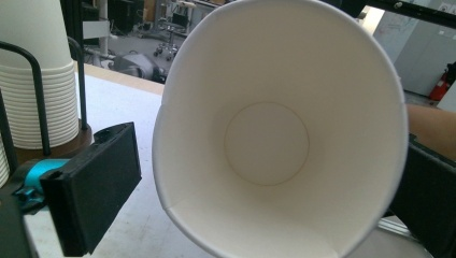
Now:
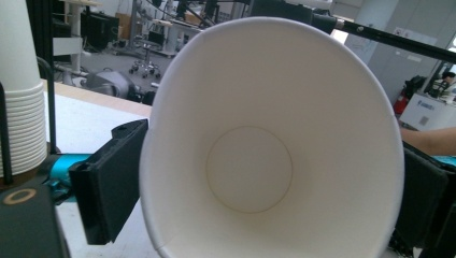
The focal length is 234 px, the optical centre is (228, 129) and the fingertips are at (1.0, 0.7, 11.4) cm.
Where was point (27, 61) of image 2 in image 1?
[59, 41]
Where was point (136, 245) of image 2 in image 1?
[158, 217]
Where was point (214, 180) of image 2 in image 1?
[233, 154]
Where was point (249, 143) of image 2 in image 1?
[269, 119]
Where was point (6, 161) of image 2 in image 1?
[45, 135]
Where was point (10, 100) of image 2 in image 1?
[45, 77]
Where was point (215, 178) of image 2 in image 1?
[234, 153]
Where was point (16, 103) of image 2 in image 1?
[51, 81]
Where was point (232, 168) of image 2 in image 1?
[251, 143]
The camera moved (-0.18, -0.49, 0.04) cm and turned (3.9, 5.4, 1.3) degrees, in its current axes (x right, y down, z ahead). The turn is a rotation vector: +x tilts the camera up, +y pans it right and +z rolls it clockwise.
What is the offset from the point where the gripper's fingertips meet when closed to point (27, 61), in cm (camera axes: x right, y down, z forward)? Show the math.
Same point in image 1: (59, 41)
Lens distortion: small
Without the rotation = (59, 41) rotated by (-3.9, -5.4, -1.3) degrees = (26, 57)
Disparity in y = 57 - 61 = -4 px, too small to triangulate
Depth by eye ≈ 23.2 cm
Right of the camera ≈ -20.1 cm
Down from the camera ≈ -6.7 cm
Offset = (right, down, depth) - fingertips = (-20.1, -6.7, 23.2) - (1.0, 0.7, 11.4) = (-21.1, -7.4, 11.8) cm
Would the fingertips close on that exact spot? no
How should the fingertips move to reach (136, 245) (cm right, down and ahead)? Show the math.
Same point in image 1: (158, 217)
Lens distortion: small
Without the rotation = (158, 217) rotated by (-3.9, -5.4, -1.3) degrees = (133, 241)
Disparity in y = 241 - 245 = -4 px, too small to triangulate
Depth by eye ≈ 23.0 cm
Right of the camera ≈ -9.1 cm
Down from the camera ≈ 11.6 cm
Offset = (right, down, depth) - fingertips = (-9.1, 11.6, 23.0) - (1.0, 0.7, 11.4) = (-10.1, 10.9, 11.6) cm
Would the fingertips close on that exact spot? no
